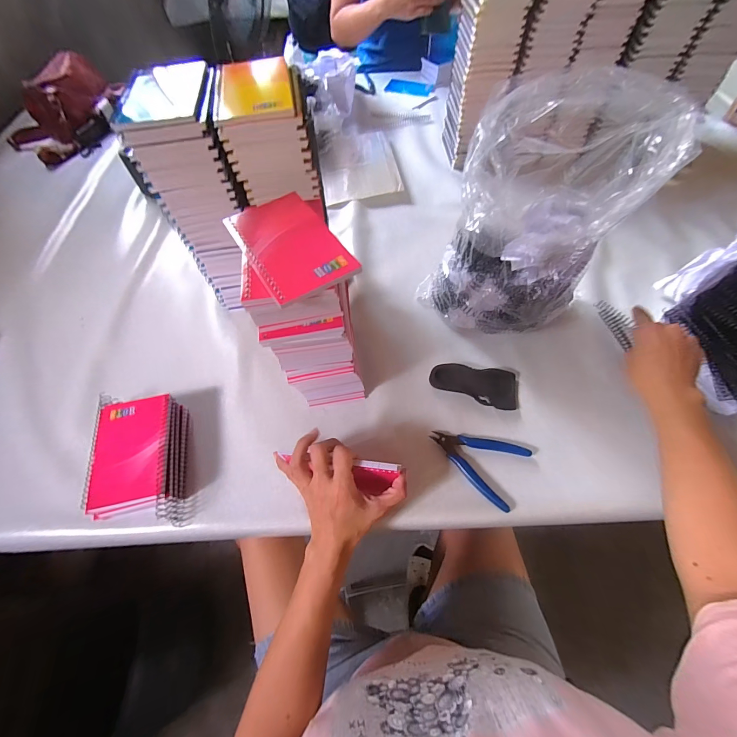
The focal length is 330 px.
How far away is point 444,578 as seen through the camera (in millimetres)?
541

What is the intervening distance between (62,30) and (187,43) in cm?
77.8

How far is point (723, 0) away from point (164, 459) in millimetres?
1077

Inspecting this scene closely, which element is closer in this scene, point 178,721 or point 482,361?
point 482,361

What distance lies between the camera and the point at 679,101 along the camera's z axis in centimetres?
31.9

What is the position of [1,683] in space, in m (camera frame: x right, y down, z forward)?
(-0.822, 0.707, 0.749)

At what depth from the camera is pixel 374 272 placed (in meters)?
0.599

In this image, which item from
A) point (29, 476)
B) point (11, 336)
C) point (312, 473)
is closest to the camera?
point (312, 473)

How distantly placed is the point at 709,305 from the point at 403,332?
44.3 centimetres

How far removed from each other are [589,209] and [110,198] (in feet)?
3.021

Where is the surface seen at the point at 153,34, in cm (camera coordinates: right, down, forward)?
(-98.9, -153.3, 153.3)

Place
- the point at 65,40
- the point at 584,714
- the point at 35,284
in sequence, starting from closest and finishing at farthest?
the point at 584,714, the point at 35,284, the point at 65,40

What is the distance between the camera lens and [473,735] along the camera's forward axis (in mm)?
209

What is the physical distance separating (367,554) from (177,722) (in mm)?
595

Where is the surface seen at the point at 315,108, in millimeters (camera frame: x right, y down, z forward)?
(-113, -550, 707)

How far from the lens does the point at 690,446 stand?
1.082ft

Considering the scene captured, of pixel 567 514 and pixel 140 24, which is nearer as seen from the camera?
pixel 567 514

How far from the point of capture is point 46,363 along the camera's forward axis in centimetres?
51.1

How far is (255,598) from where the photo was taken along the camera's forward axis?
0.486 metres

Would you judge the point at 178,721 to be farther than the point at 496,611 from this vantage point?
Yes

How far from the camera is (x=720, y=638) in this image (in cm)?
24.0

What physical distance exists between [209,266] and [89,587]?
1.053 metres

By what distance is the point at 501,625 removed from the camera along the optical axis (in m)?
0.456
